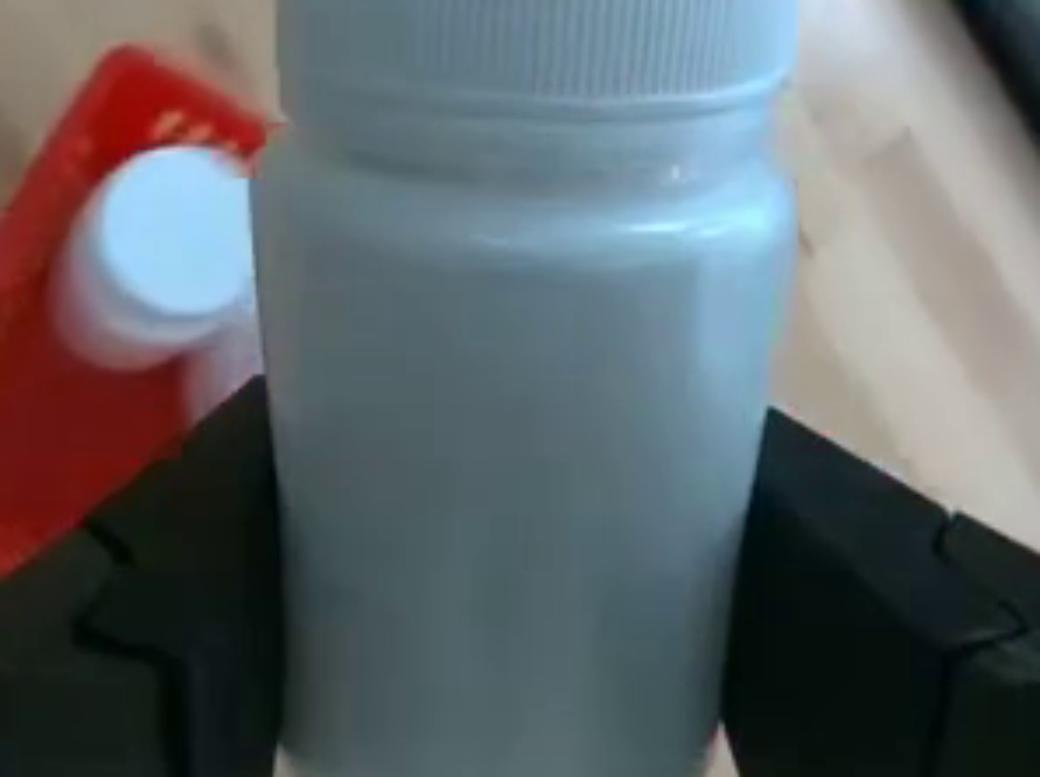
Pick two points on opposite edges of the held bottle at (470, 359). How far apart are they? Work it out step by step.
Real span ≈ 3.4 cm
Opposite edges: (262, 353), (770, 369)
Apparent span = √((770 − 262)² + (369 − 353)²) = 508 px
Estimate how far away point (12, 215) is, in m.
0.239
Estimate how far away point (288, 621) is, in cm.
8.7
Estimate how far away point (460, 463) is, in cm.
7.0
